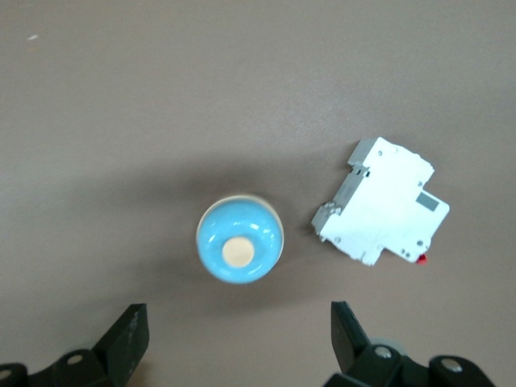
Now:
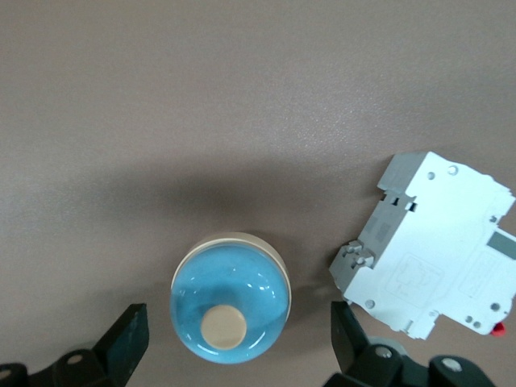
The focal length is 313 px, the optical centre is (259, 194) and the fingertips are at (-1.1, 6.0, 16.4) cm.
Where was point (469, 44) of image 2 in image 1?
[414, 64]
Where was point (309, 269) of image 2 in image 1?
[296, 221]
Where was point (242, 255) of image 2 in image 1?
[249, 206]
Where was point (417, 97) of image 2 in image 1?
[377, 100]
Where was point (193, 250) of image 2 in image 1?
[211, 206]
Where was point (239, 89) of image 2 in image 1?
[249, 88]
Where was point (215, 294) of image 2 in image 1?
[232, 230]
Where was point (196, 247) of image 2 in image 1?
[213, 204]
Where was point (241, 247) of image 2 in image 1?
[247, 201]
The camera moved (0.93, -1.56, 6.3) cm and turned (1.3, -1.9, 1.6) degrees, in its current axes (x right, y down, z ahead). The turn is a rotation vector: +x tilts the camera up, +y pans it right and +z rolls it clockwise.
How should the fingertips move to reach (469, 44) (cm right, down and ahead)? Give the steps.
Match in image 1: (414, 64)
Lens distortion: small
Without the rotation = (414, 64) rotated by (-1.3, 1.9, -1.6) degrees = (422, 66)
Shift in x = 422 - 469 = -47 px
Pixels from centre = 422 - 259 = 163 px
Depth = (focal length × move right - pixels from centre × move ahead) / shift = (313 × 0.93 - 163 × 6.3) / (-47) = (291.09 - 1026.9) / (-47) = -735.81 / (-47) = 15.7 cm
Right of the camera ≈ 10.7 cm
Down from the camera ≈ -7.6 cm
From the fingertips = (right, down, depth) - fingertips = (10.7, -7.6, 15.7) - (-1.1, 6.0, 16.4) = (11.8, -13.6, -0.7) cm
Between the fingers? no
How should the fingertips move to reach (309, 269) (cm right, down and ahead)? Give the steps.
Match in image 1: (296, 221)
Lens distortion: small
Without the rotation = (296, 221) rotated by (-1.3, 1.9, -1.6) degrees = (308, 227)
Shift in y = 227 - 269 = -42 px
Pixels from centre = 227 - 194 = 33 px
Depth = (focal length × move down - pixels from centre × move ahead) / shift = (313 × (-1.56) - 33 × 6.3) / (-42) = (-488.28 - 207.9) / (-42) = -696.18 / (-42) = 16.6 cm
Right of the camera = (x - centre x) × depth / focal length = (309 - 259) × 16.6 / 313 = 2.7 cm
Down from the camera = (y - centre y) × depth / focal length = (269 - 194) × 16.6 / 313 = 4.0 cm
From the fingertips = (right, down, depth) - fingertips = (2.7, 4.0, 16.6) - (-1.1, 6.0, 16.4) = (3.8, -2.0, 0.2) cm
Between the fingers? no
